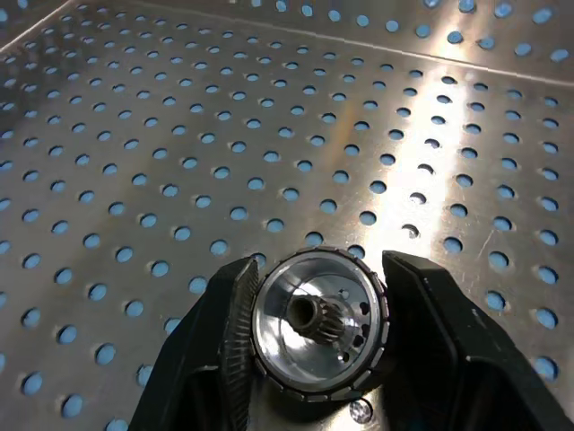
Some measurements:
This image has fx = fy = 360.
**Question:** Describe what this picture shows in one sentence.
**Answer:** Two black gripper fingers are on either side of a round, shiny metal part with a toothed centre, above a metal surface full of small round holes.

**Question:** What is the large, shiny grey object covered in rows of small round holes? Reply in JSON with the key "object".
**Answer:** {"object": "perforated metal sheet"}

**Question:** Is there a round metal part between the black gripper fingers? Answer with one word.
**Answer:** Yes

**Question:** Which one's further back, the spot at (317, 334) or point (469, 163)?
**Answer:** point (469, 163)

